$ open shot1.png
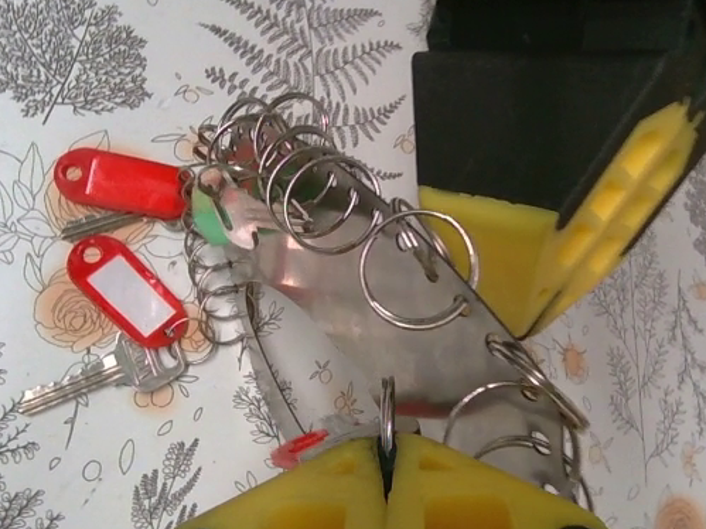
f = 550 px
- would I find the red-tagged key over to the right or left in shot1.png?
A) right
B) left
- B
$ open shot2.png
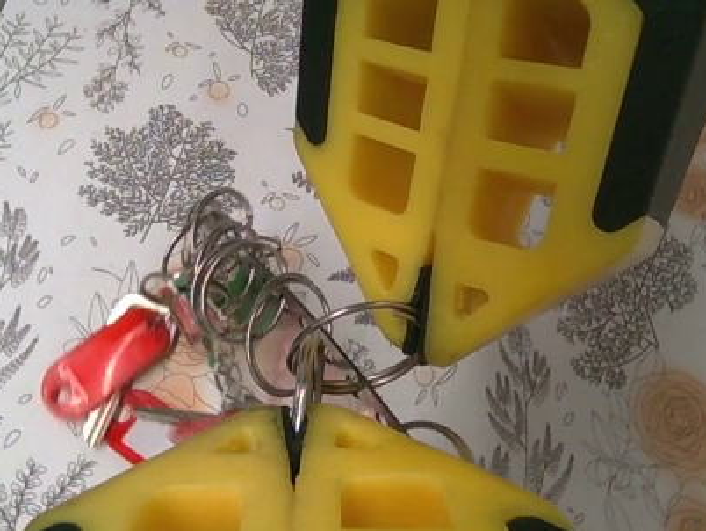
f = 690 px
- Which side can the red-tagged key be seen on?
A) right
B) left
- B
